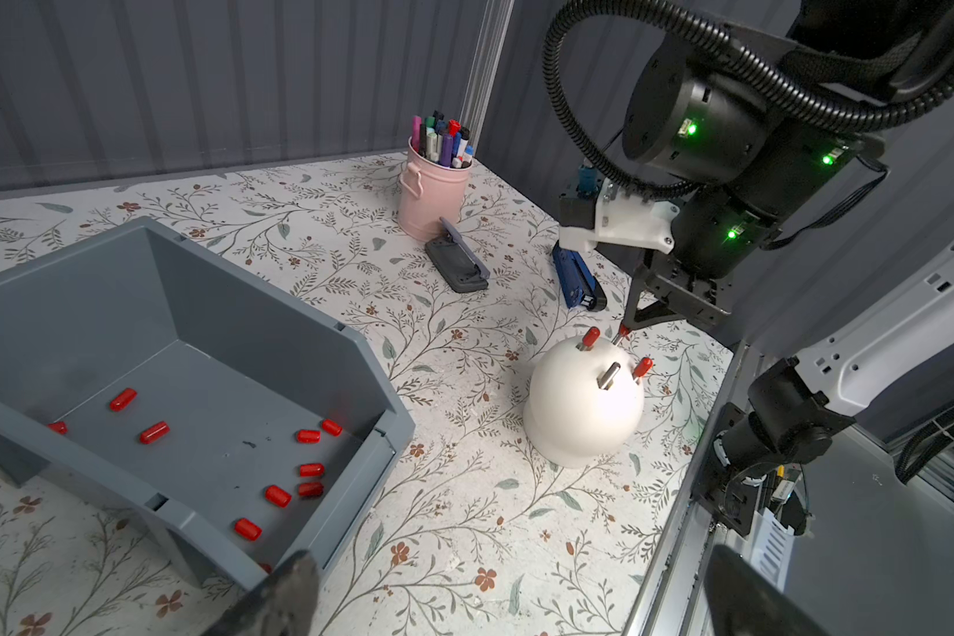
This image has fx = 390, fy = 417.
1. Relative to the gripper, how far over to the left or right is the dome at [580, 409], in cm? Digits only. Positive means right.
7.1
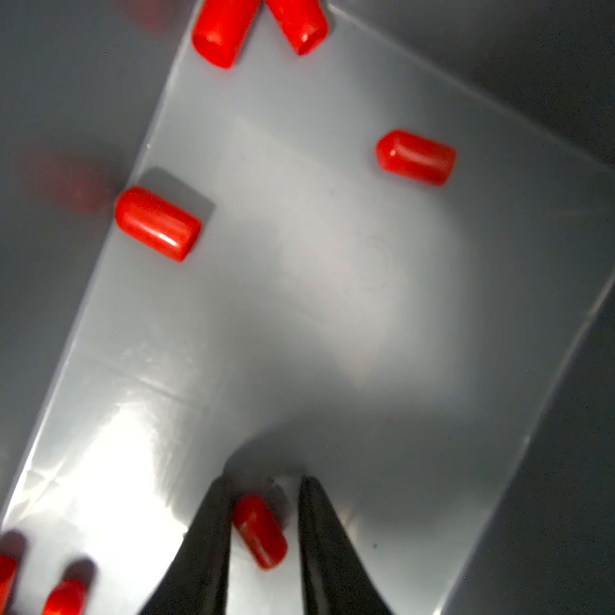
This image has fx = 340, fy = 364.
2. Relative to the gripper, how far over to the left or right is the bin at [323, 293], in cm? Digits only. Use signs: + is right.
1.3
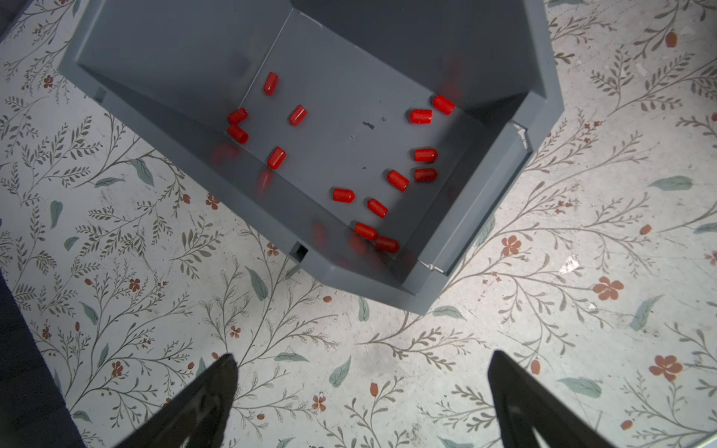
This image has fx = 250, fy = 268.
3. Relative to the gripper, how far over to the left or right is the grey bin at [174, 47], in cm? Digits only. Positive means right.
-12.4
